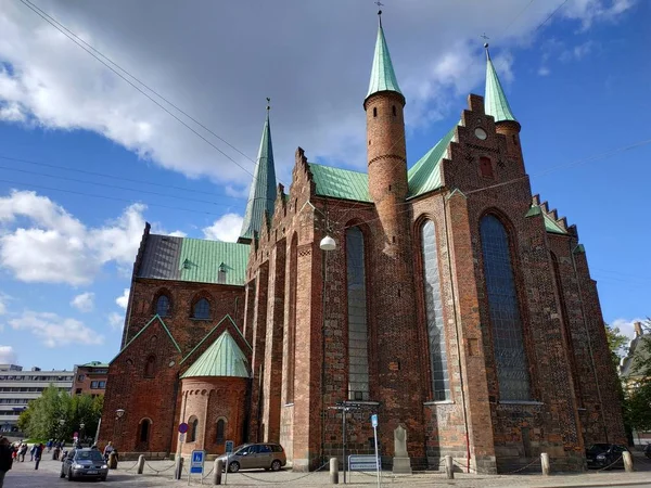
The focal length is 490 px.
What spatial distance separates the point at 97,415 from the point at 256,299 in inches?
1849

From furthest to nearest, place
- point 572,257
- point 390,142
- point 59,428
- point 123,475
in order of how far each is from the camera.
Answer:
point 59,428, point 572,257, point 390,142, point 123,475

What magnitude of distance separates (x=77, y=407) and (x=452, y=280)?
200 feet

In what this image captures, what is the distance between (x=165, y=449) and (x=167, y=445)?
13.2 inches

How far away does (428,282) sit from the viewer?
2744 centimetres

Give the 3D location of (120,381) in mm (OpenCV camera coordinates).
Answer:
(-15004, 10069, 35875)

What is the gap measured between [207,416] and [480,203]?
21.4 meters

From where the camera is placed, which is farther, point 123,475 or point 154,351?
point 154,351

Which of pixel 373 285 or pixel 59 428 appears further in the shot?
pixel 59 428

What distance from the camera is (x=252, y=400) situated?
106ft

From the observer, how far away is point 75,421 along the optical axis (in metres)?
65.4

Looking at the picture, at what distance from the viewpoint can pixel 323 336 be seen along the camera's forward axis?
25.8 m

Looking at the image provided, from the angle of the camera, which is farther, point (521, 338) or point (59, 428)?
point (59, 428)

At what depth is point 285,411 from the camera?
27.4 m

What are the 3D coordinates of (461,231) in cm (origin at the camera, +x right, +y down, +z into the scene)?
(730, -67, 2623)

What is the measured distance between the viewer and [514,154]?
33.4 meters

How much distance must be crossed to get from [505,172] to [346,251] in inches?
426

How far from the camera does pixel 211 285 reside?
44.1 meters

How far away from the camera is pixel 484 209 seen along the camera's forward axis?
2827 centimetres

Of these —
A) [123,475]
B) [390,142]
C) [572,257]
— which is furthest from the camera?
[572,257]

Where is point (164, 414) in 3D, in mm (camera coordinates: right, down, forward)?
(-11768, 12482, 35719)

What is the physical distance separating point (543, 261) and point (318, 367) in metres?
14.3

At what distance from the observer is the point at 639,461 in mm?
32906
